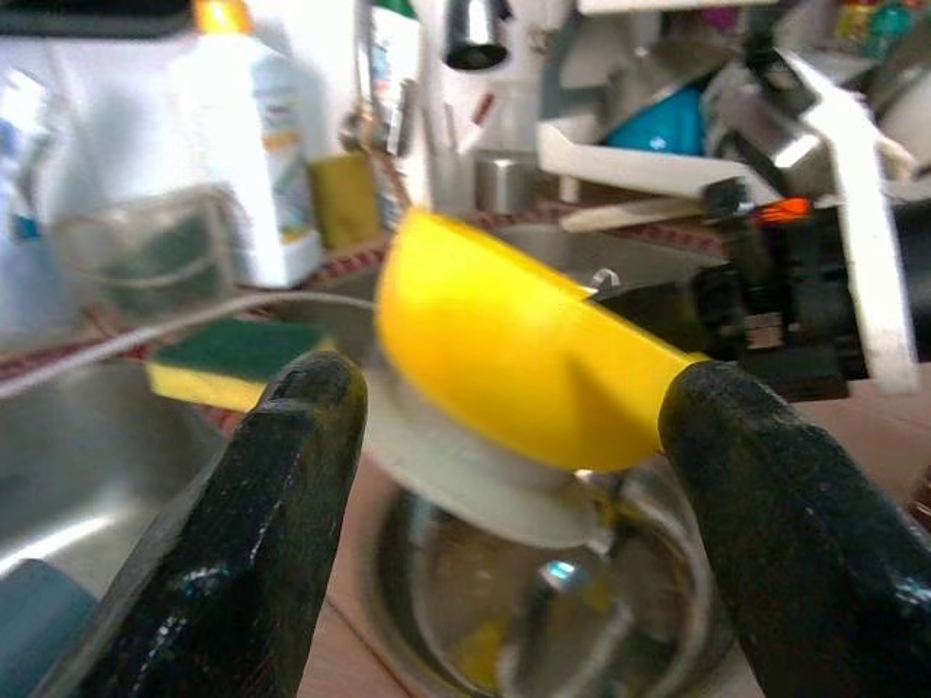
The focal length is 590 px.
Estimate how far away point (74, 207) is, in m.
0.470
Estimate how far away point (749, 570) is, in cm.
7.3
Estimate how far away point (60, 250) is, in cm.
41.5
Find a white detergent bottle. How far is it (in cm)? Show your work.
Position in the image: (237, 93)
Edge pixels: (197, 154), (299, 130)
Span in the image = sqrt((299 - 197)^2 + (154 - 130)^2) = 105 px
Real span ≈ 8.4 cm
Distance = focal length * real span / span in the image = 590 * 8.4 / 105 = 47.2 cm
